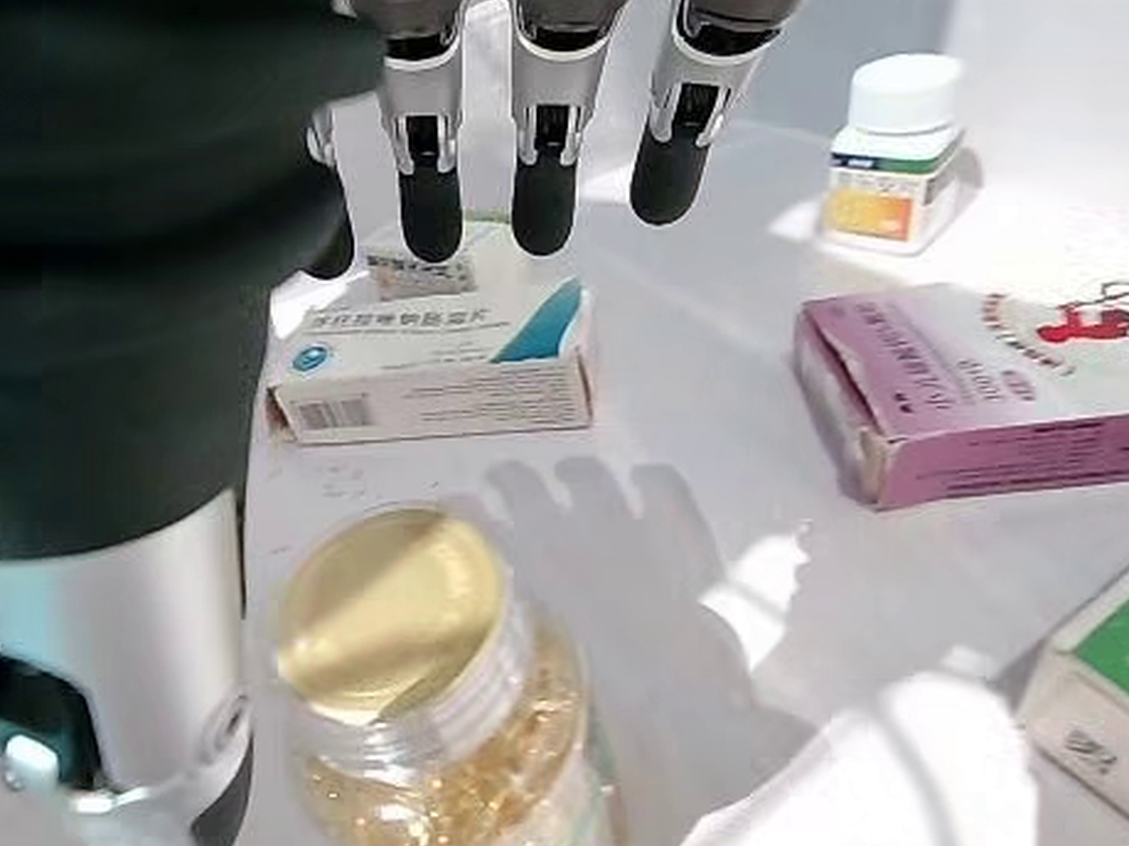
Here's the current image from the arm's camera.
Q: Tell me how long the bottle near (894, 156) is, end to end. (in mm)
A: 78
